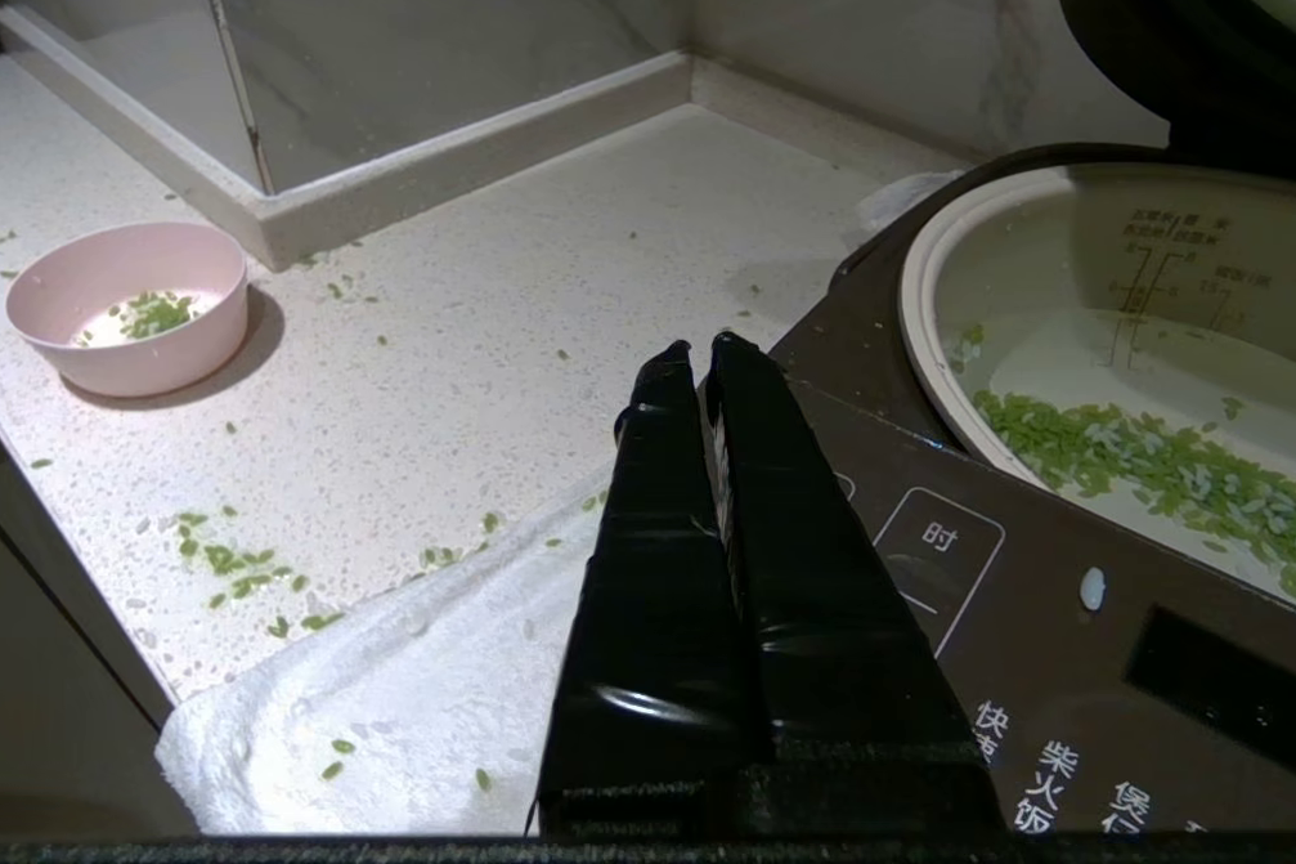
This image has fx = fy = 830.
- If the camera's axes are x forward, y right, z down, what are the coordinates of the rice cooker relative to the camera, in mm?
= (359, 217, -38)
